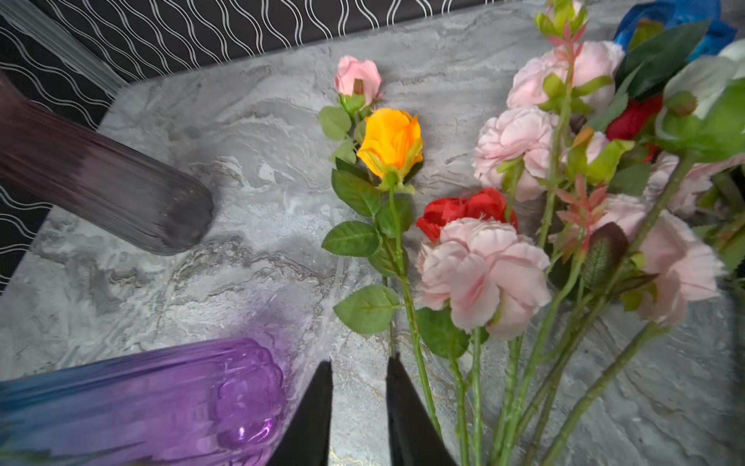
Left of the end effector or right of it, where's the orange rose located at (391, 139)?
right

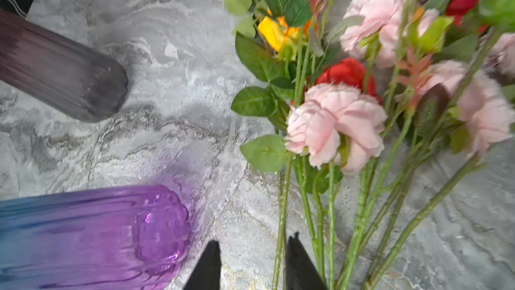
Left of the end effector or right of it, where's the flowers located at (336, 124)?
right

